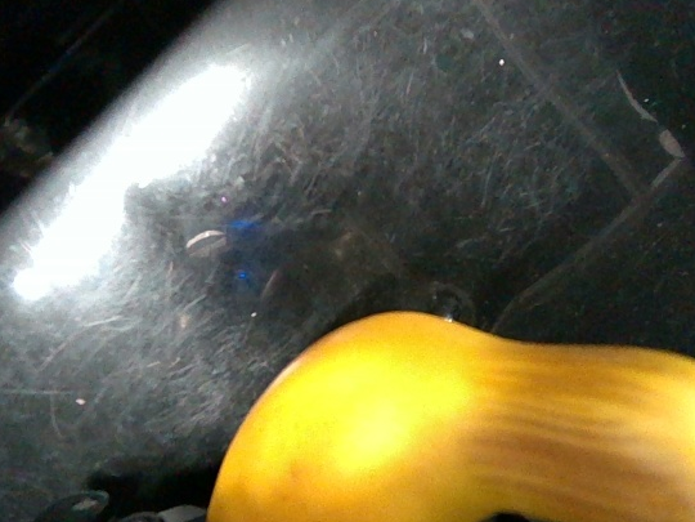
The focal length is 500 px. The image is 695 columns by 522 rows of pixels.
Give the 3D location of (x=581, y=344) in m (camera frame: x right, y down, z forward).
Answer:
(0.070, 0.025, 0.146)

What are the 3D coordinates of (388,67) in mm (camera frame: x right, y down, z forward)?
(10, -48, 127)

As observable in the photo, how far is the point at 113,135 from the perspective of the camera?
118 mm

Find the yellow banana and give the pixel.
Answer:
(452, 435)

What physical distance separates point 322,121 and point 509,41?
0.176ft

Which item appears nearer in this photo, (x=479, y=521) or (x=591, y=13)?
(x=479, y=521)

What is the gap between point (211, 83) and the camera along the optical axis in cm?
12.0

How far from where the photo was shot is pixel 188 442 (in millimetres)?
130

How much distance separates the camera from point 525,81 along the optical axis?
0.134 m

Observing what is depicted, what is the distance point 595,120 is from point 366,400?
10.1 cm

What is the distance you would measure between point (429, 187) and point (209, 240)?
5.8 centimetres

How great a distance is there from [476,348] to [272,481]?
51 mm

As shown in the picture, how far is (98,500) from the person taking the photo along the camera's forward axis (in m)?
0.108

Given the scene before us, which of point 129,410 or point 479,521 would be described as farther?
point 129,410

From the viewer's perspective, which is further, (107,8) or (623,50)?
(623,50)

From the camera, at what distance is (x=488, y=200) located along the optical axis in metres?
0.136

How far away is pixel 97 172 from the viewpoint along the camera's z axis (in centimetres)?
11.8

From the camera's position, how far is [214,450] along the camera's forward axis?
131 mm
